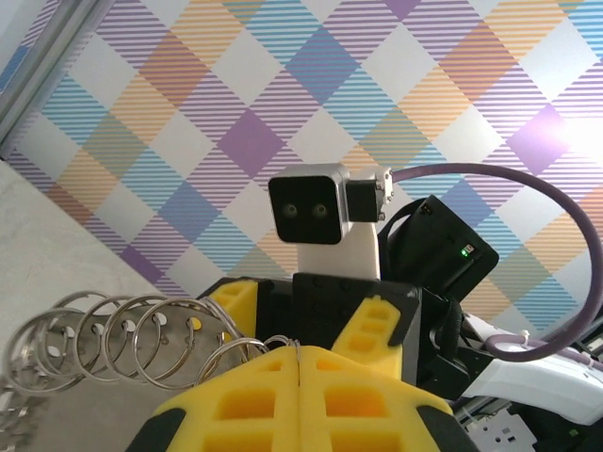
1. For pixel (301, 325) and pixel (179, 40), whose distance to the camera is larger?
Pixel (179, 40)
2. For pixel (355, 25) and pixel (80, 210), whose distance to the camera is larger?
Pixel (80, 210)
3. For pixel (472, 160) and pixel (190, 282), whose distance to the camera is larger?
Pixel (190, 282)
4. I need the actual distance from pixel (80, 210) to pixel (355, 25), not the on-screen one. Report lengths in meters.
0.596 metres
